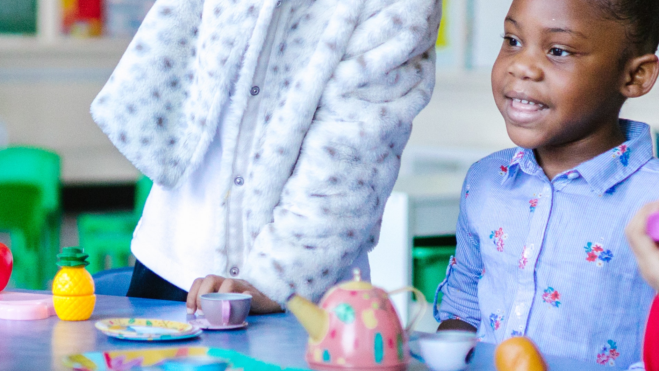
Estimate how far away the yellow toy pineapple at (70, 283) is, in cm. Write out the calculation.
Edges: (73, 246), (73, 320)
Real span ≈ 7.3 cm
Span in pixels = 320 - 246 = 74 px
Focal length ≈ 1450 px
Distance from the camera = focal length * real span / span in pixels = 1450 * 7.3 / 74 = 143.0 cm
